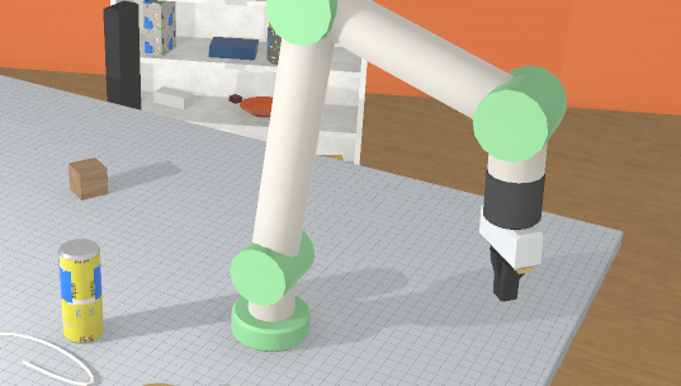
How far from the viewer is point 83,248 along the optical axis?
133.3 cm

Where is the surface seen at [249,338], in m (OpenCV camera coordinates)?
(-0.121, 0.192, 1.380)

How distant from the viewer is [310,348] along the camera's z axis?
1.40 m

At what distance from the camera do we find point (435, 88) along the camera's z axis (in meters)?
1.15

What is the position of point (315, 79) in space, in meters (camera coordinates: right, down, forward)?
(-0.030, -0.133, 1.226)

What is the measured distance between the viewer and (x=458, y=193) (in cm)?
184.9

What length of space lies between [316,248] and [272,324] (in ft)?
0.92

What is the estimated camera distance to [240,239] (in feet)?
5.42

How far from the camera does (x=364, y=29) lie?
3.814 ft

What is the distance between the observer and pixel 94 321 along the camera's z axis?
136.4 centimetres

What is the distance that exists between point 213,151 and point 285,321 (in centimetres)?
63.2

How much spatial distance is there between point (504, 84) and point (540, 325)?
1.576 feet

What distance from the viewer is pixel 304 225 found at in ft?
5.61

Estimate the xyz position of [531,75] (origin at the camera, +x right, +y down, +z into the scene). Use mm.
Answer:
(208, -127, 1145)

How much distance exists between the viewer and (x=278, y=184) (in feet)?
4.24

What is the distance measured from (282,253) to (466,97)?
1.124ft
